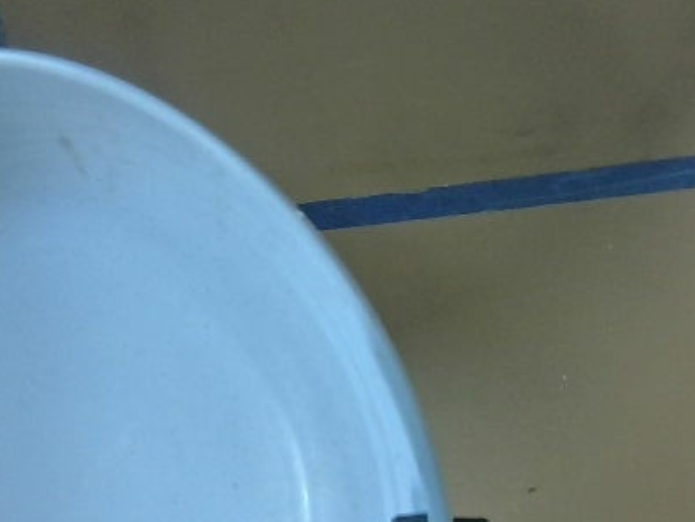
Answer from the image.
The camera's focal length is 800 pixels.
How far away does pixel (x=427, y=382) sit from the point where this was shot (m)? -> 0.271 m or so.
What's the z-distance of pixel (x=64, y=111) from the camera (m)? -> The depth is 0.175 m.
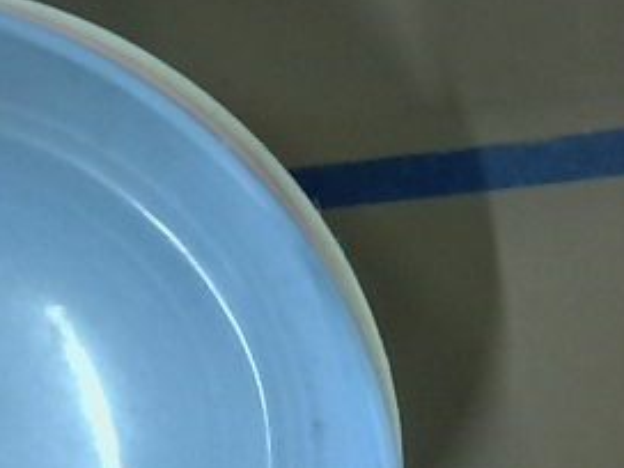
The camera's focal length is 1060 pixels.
How far away does pixel (x=81, y=104) sit from the point where this was shot (m)? -> 0.206 m or so.
What's the z-distance of pixel (x=141, y=184) from the camera (m)? -> The depth is 0.216 m.
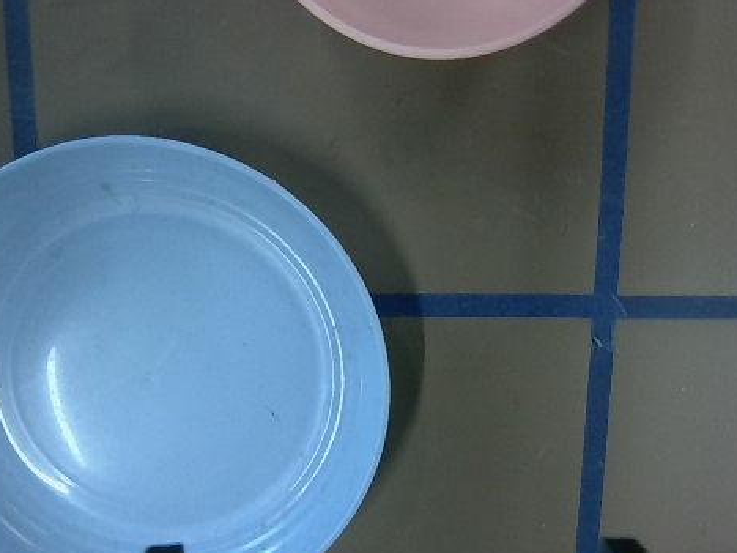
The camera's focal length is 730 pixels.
How far away does pixel (x=120, y=364) sit from the point where this was shot (m)? -> 0.302 m or so.
What's the z-distance of pixel (x=344, y=492) from the camera (m)? -> The depth is 0.299 m.
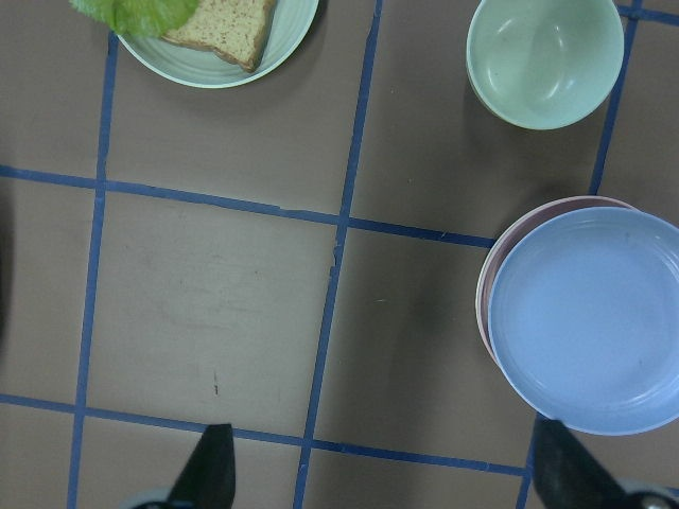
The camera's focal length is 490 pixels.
How far away does pixel (x=11, y=282) sit from the point where this was shot (m)? -> 0.498 m or so.
What's the z-distance of pixel (x=209, y=162) from the camera (m)? -> The depth is 0.483 m.
